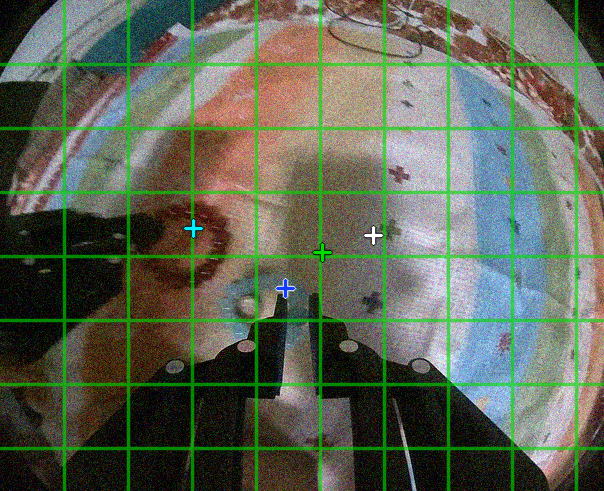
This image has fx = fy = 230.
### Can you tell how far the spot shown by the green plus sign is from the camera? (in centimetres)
~16.8 cm

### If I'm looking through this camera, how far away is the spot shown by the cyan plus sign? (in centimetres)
~17.9 cm

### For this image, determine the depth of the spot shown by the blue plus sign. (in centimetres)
~15.9 cm

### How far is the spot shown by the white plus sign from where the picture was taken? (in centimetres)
~16.8 cm

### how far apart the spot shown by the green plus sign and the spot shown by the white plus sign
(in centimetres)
~4.0 cm

